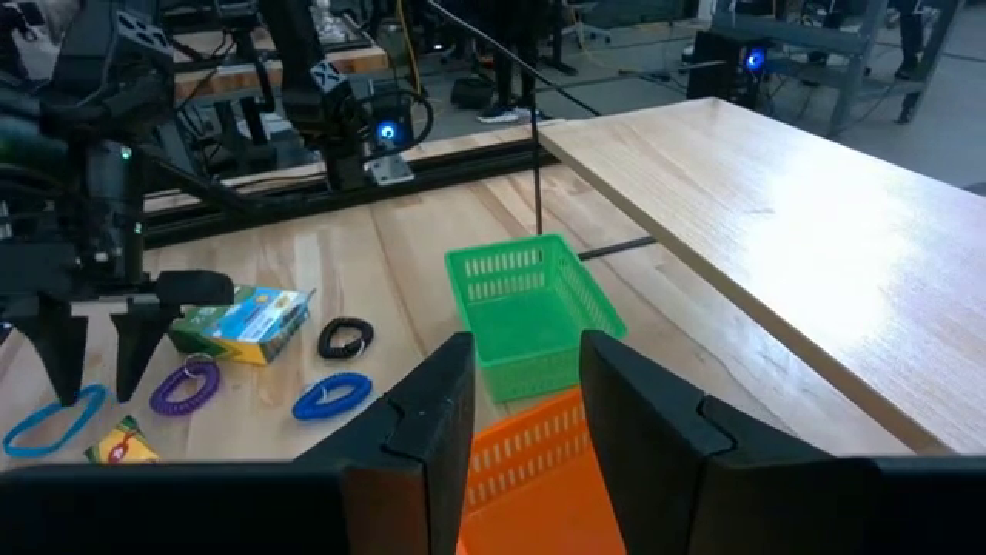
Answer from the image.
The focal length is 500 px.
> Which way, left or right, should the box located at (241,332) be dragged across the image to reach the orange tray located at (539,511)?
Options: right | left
right
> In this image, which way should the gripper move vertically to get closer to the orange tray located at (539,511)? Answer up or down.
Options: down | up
down
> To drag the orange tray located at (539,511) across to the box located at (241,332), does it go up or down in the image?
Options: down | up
up
